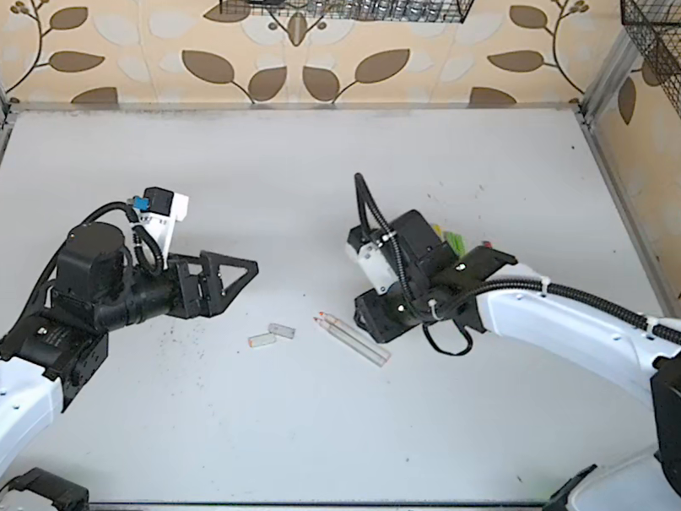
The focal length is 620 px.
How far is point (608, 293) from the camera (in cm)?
96.9
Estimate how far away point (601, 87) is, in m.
1.20
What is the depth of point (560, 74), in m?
1.22
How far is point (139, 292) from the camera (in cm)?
66.9
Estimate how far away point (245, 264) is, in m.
0.72
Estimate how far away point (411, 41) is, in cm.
115.9
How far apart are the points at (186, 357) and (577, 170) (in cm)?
78.5
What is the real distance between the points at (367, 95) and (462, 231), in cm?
36.1
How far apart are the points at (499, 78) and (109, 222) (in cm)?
88.1
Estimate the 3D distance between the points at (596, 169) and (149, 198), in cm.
85.9
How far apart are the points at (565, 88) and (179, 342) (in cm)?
90.0
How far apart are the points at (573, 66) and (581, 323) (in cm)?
81.9
